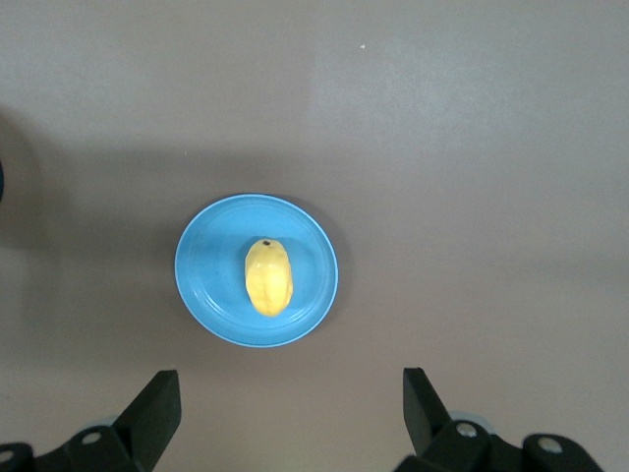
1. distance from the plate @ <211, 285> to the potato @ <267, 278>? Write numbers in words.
one hundred eight millimetres
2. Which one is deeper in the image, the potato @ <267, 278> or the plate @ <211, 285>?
the plate
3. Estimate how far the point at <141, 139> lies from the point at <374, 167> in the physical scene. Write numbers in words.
two hundred seventy-three millimetres
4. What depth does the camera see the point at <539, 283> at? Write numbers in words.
four hundred sixty-nine millimetres
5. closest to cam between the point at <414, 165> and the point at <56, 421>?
the point at <414, 165>
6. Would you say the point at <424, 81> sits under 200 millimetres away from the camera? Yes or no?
no
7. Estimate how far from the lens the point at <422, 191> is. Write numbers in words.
four hundred forty-three millimetres
